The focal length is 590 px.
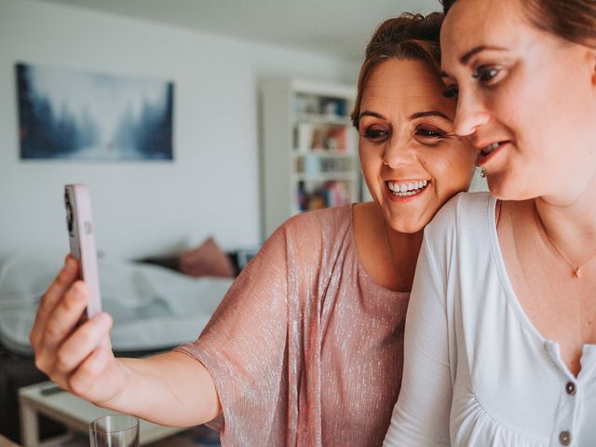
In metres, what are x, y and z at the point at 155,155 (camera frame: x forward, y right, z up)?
(5.00, -1.21, 0.58)

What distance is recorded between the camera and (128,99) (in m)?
4.76

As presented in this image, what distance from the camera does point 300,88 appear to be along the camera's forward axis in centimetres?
576

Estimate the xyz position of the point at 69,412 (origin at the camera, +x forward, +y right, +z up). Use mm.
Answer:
(2385, -930, -767)

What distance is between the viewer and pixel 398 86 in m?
1.15

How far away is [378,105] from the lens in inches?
45.8

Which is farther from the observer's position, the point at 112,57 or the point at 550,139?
the point at 112,57

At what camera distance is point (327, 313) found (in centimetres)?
125

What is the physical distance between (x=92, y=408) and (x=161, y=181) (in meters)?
2.85

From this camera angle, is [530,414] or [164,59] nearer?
[530,414]

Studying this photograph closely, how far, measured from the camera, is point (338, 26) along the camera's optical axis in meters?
5.22

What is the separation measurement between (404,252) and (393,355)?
223 millimetres

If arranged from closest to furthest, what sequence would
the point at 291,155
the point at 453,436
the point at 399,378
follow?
the point at 453,436, the point at 399,378, the point at 291,155

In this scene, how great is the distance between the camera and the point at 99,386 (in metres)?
0.75

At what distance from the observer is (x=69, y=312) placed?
0.66 metres

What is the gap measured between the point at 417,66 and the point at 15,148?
375 cm

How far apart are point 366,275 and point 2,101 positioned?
12.2 ft

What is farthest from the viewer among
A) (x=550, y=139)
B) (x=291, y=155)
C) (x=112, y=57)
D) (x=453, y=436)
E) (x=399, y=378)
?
(x=291, y=155)

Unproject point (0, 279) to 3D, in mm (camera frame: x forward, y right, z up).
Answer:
(3457, -1755, -332)

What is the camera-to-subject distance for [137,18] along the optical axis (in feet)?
15.7

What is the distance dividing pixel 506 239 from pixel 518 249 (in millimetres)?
27

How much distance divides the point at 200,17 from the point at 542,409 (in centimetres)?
450

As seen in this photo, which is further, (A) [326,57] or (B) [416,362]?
(A) [326,57]
